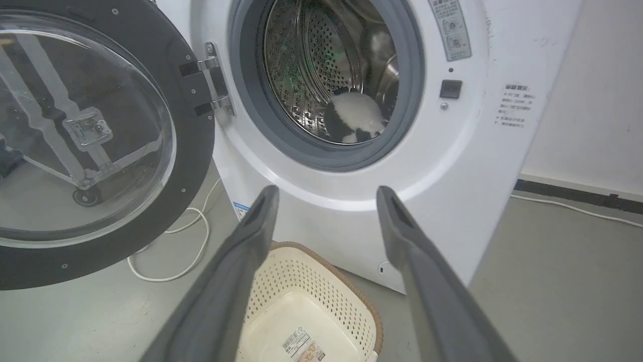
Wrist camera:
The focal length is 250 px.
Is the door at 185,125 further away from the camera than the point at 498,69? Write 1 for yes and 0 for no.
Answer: 1
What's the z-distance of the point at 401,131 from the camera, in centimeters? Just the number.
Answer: 35.8
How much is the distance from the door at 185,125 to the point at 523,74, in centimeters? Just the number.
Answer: 50.0
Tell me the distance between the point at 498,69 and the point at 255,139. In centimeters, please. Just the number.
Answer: 43.4
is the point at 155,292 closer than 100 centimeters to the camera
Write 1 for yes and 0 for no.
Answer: 1
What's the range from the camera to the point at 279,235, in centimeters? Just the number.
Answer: 68.0
